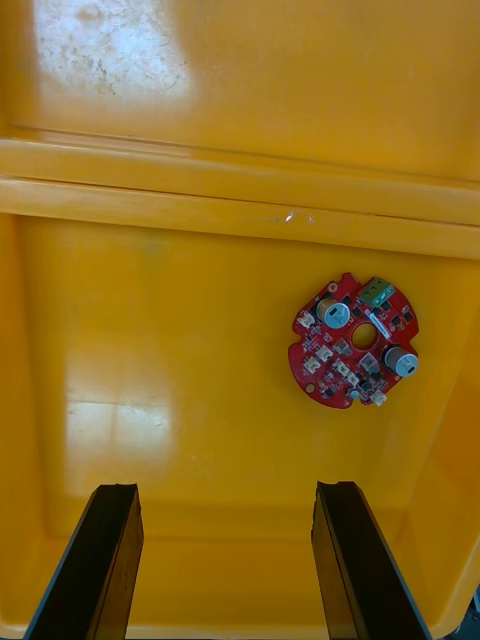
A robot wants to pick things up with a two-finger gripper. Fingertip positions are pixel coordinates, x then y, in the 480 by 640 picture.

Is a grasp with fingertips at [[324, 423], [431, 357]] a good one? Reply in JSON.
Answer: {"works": false, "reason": "slips"}

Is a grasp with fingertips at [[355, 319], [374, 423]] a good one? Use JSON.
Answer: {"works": false, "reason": "slips"}

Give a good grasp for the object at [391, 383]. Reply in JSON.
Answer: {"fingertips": [[297, 394], [412, 325]]}

